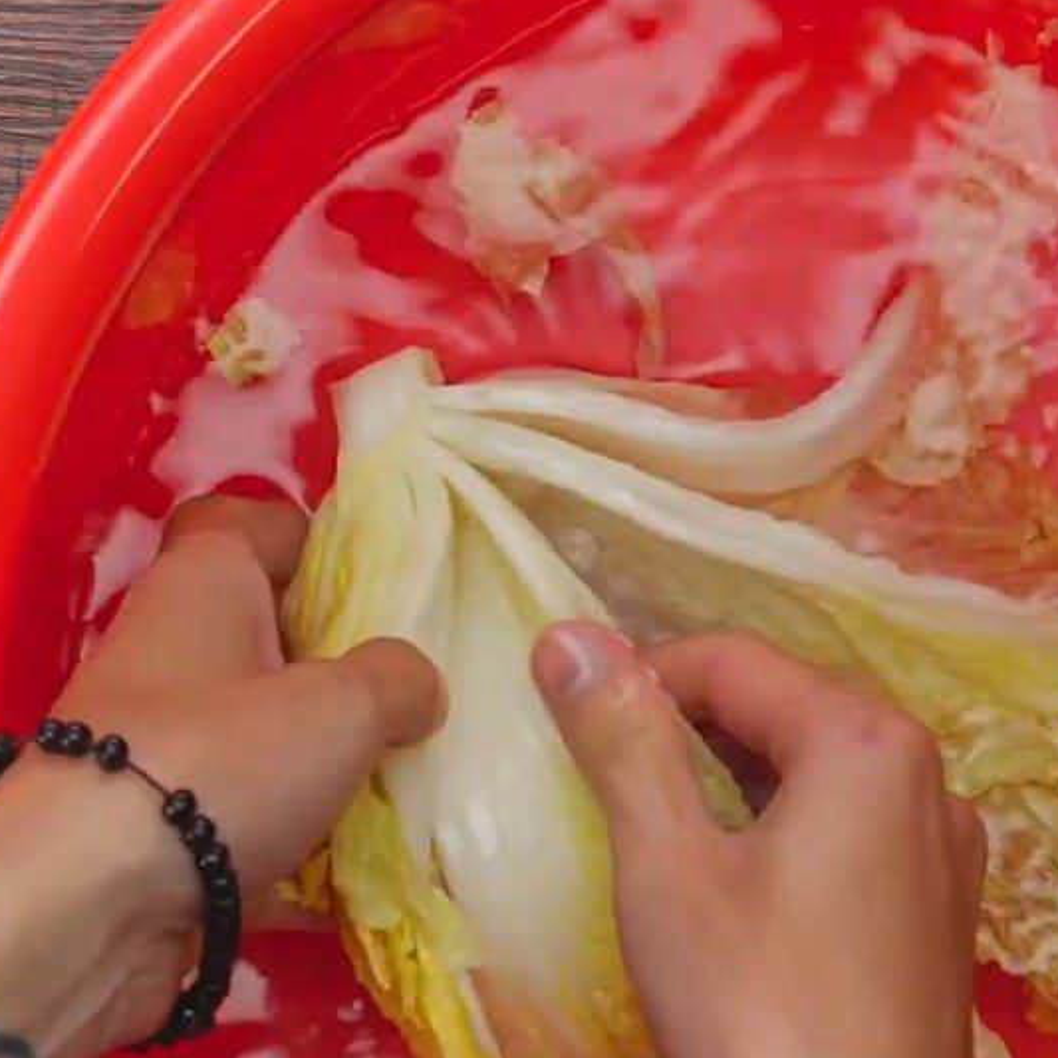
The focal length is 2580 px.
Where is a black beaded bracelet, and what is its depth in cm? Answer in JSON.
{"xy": [189, 834], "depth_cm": 61.0}
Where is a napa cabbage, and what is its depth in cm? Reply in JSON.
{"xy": [540, 894], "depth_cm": 67.3}
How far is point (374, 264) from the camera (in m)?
0.728
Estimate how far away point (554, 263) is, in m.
0.729
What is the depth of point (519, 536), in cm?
67.1
